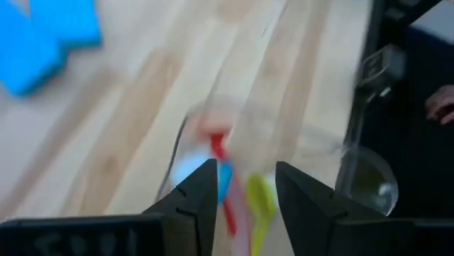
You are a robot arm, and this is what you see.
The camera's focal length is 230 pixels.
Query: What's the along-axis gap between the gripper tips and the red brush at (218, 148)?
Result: 0.153 meters or so.
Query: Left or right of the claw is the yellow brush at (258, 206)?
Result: right
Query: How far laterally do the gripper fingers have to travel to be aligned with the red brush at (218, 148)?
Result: Approximately 0.024 meters to the left.
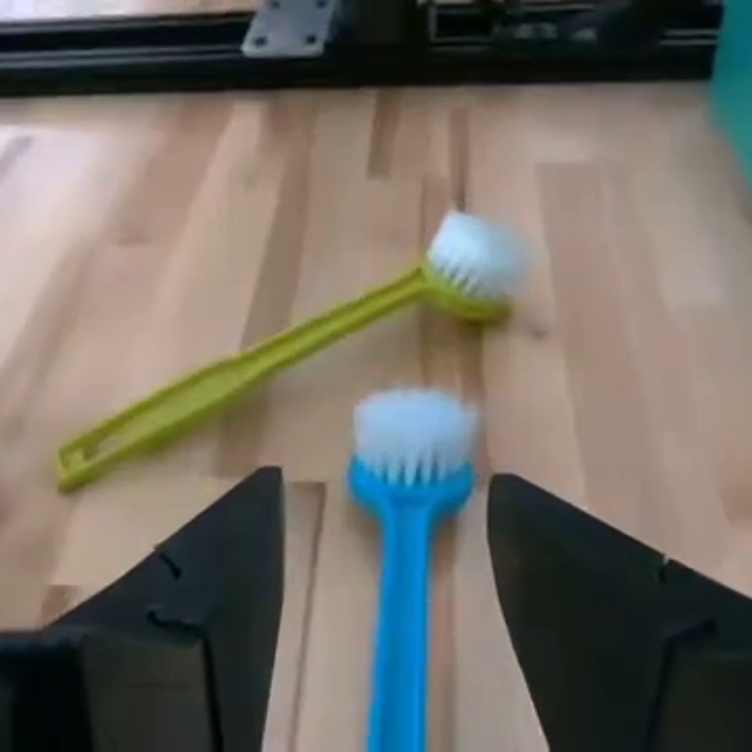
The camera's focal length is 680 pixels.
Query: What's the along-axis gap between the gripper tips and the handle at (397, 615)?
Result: 0.064 meters or so.
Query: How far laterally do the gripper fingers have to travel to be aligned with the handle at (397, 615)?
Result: Approximately 0.009 meters to the right.
